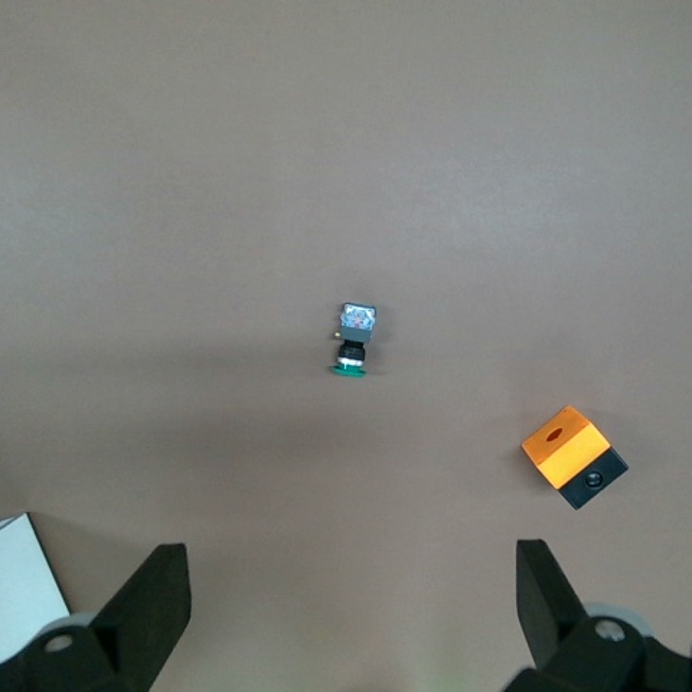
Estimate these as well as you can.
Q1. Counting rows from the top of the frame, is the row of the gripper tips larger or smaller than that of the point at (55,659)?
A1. smaller

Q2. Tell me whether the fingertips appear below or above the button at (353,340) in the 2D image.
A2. below

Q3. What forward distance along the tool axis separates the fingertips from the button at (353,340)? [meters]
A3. about 0.444 m

